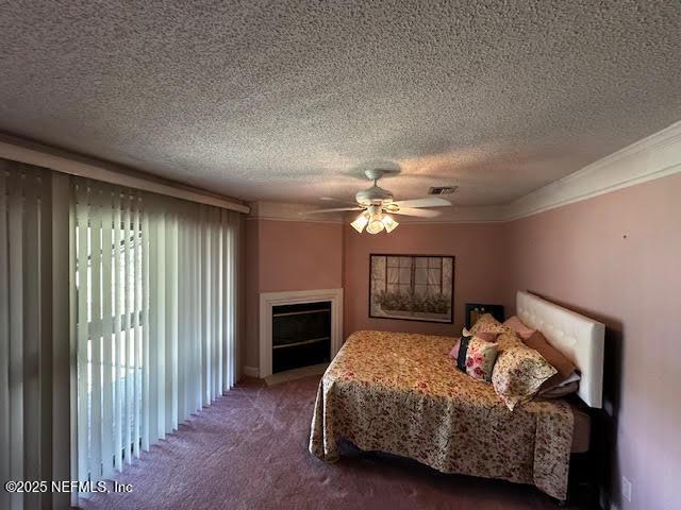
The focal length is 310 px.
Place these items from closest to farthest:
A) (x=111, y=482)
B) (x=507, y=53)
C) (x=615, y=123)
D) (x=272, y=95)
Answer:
(x=507, y=53) < (x=272, y=95) < (x=615, y=123) < (x=111, y=482)

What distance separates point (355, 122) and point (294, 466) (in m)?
2.55

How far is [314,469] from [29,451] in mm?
1811

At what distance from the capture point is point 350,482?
2.29 metres

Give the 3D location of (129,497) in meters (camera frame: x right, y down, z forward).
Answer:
(-1.45, 1.66, 2.10)

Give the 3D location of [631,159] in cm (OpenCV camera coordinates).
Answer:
(170, -56, 180)

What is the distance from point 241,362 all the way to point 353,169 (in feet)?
10.1

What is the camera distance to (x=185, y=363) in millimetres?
3045

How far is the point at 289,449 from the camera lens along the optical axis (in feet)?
8.66

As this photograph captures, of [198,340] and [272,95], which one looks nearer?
[272,95]

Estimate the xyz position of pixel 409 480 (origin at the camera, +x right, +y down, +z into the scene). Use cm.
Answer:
(52, 171, 232)

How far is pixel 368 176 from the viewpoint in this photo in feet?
8.01

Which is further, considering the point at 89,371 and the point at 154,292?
the point at 154,292

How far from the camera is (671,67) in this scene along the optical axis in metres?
0.99

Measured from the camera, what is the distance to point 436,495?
7.18ft

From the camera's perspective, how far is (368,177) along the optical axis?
2.53 m

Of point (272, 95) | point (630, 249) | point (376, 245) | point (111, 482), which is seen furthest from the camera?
point (376, 245)

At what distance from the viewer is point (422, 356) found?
316 centimetres

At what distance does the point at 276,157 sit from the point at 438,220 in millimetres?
3068

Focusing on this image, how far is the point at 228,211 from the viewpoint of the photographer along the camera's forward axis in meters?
3.64

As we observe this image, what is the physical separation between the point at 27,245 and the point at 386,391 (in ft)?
8.36

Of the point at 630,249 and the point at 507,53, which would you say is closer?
the point at 507,53

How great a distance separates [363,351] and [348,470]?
1.09m
